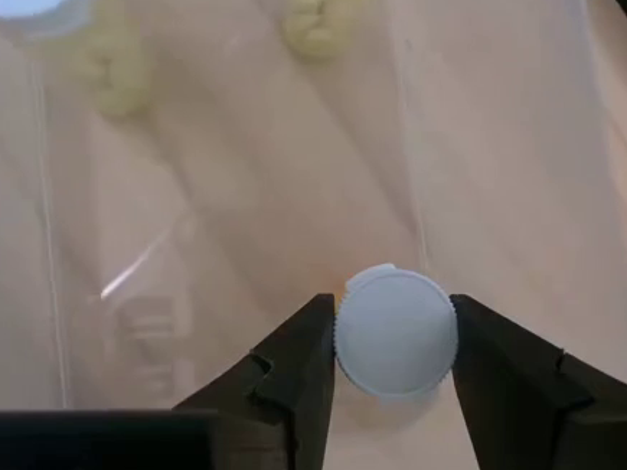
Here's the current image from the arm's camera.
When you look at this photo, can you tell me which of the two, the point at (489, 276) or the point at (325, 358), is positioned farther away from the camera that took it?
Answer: the point at (489, 276)
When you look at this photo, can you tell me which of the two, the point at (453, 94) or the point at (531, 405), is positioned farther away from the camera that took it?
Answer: the point at (453, 94)
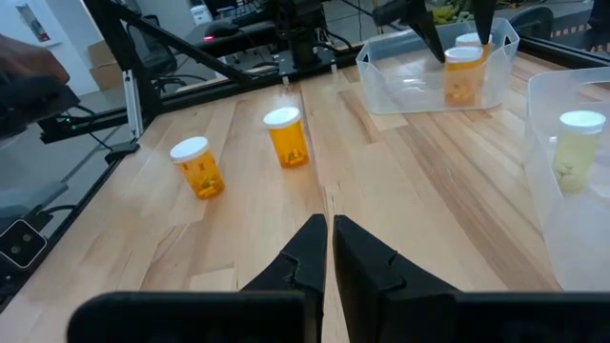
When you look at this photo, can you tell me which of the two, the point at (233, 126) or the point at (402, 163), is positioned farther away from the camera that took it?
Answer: the point at (233, 126)
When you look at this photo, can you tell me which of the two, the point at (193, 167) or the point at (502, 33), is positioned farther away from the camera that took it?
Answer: the point at (502, 33)
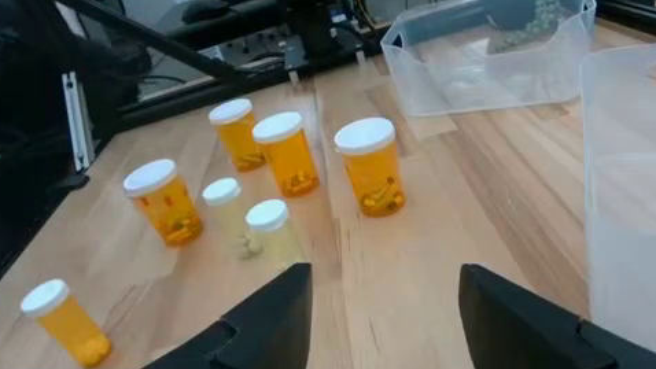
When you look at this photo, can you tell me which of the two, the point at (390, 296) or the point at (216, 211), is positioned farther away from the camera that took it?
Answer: the point at (216, 211)
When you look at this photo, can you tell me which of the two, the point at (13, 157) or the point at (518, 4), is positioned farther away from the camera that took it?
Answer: the point at (13, 157)
